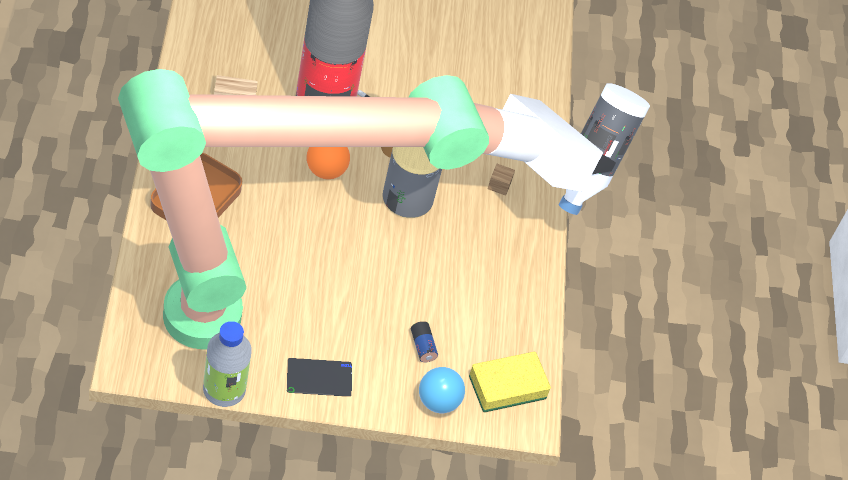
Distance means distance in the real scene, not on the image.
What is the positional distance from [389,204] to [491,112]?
347 mm

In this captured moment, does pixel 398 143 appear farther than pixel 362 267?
No

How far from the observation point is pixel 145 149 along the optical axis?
2.06 metres

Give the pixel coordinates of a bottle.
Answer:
(227,365)

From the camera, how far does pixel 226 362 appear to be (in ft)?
7.58

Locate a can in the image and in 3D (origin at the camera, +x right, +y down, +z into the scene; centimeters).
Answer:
[410,182], at (-1.9, -8.0, 254.7)

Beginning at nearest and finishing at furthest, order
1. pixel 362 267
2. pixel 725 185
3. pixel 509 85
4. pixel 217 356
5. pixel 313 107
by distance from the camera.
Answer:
pixel 313 107 → pixel 217 356 → pixel 362 267 → pixel 509 85 → pixel 725 185

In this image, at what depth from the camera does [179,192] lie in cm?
216.6

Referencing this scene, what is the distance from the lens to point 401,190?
2.57 m

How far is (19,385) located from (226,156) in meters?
0.78

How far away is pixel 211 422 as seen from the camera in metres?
3.19

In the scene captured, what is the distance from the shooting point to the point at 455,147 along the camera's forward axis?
2258 mm

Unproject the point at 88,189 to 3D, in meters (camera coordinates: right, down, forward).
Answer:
(-0.629, -0.095, 3.446)

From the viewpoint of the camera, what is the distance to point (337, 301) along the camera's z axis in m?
2.51

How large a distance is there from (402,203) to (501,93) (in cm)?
29.9

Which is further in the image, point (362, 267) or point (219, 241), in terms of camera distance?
point (362, 267)

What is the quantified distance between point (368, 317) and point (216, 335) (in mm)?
261

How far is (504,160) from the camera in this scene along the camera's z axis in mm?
2706

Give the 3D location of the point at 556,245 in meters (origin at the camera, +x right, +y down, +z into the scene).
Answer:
(0.190, 0.008, 2.628)
